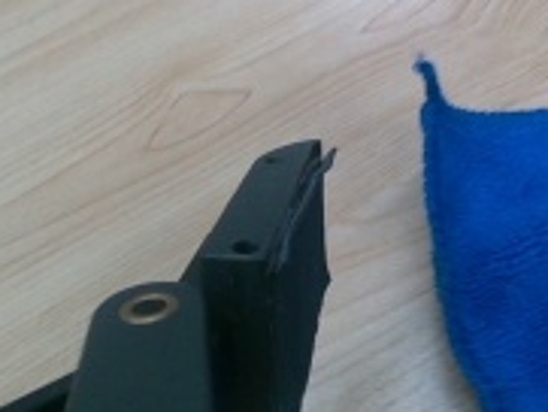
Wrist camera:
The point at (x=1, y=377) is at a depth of 16 cm.
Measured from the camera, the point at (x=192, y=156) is 18 cm away.
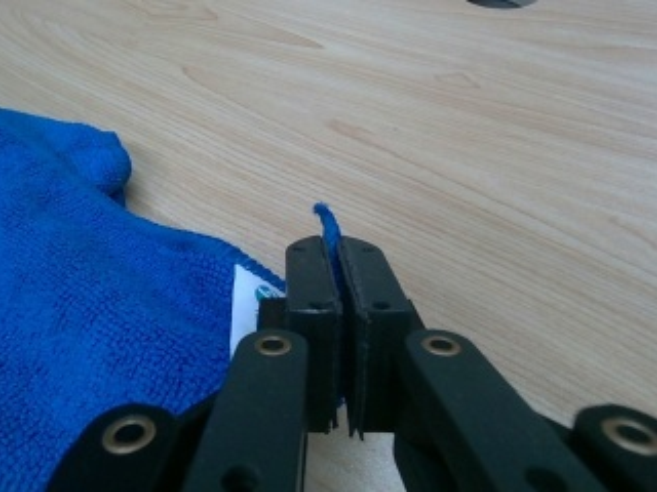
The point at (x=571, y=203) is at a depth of 18 cm.
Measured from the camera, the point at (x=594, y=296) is 15 cm away.
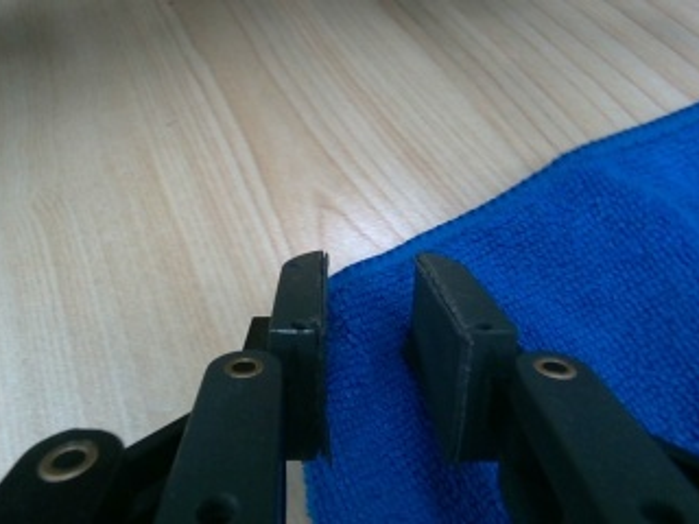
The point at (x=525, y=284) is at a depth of 12 cm.
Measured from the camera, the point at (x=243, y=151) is 15 cm away.
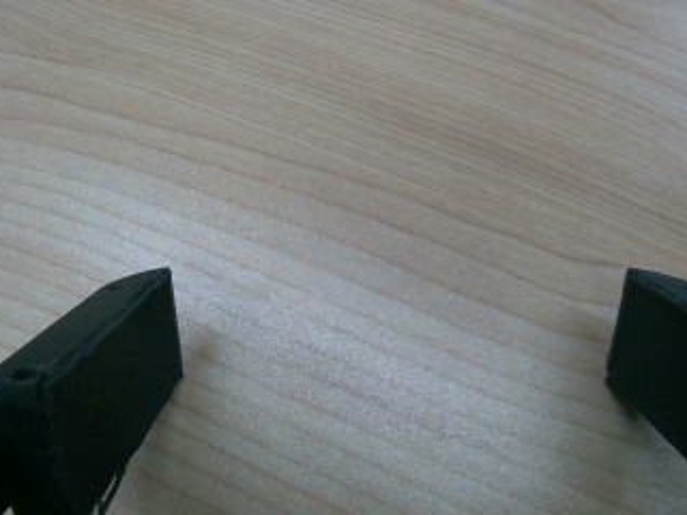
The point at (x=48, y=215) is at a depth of 12 cm.
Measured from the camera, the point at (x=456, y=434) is 9 cm away.
